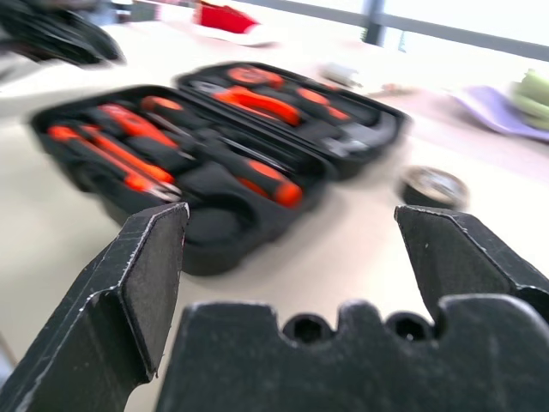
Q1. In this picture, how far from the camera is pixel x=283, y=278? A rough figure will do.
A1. 20 cm

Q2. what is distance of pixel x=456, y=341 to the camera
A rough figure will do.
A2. 4 cm

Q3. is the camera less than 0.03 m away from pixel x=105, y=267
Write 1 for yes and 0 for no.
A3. 0

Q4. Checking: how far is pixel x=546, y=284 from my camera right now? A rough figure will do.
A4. 6 cm

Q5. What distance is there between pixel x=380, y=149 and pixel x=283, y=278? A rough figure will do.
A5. 17 cm

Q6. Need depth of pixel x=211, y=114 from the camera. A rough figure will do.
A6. 33 cm

